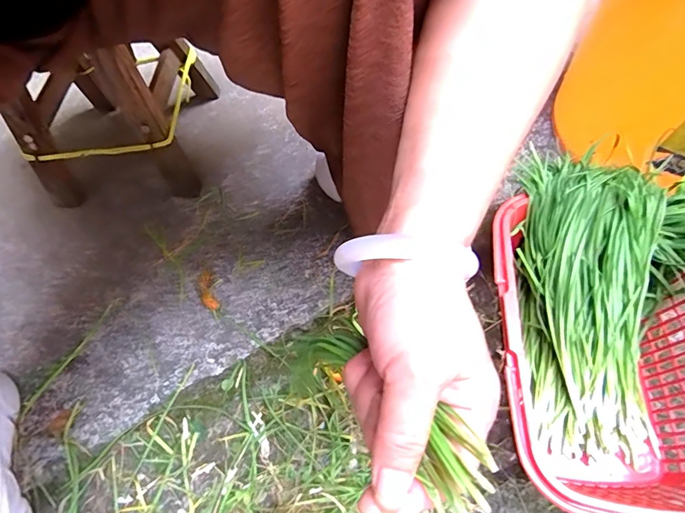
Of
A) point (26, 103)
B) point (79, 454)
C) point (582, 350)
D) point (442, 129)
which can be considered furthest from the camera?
point (26, 103)

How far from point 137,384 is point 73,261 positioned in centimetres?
20.7

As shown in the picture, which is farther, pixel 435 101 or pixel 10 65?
pixel 10 65

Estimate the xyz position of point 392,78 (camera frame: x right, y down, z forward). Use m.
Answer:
(0.027, -0.097, 0.239)

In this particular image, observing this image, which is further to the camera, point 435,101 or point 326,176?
point 326,176

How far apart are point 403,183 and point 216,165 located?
47.9cm

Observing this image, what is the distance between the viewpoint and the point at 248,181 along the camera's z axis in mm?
623

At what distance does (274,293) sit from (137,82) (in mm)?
286

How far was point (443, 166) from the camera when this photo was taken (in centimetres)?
21.1

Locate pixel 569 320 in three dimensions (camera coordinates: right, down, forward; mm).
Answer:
(212, 60, 410)

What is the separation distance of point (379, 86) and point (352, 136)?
5.0cm

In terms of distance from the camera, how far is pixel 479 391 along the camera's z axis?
19.1 centimetres

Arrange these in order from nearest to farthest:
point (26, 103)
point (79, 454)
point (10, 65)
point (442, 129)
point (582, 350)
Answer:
point (442, 129) → point (10, 65) → point (582, 350) → point (79, 454) → point (26, 103)

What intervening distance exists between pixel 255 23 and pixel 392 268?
0.449ft

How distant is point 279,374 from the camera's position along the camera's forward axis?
19.14 inches

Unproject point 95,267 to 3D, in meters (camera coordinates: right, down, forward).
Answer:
(-0.317, 0.014, 0.566)

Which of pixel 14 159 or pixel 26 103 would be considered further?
pixel 14 159

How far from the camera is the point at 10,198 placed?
25.42 inches

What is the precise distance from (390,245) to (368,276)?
23mm

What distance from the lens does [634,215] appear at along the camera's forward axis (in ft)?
1.361

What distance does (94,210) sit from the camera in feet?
2.048

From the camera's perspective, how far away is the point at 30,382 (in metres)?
0.495

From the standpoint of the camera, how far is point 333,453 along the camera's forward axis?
0.431 metres
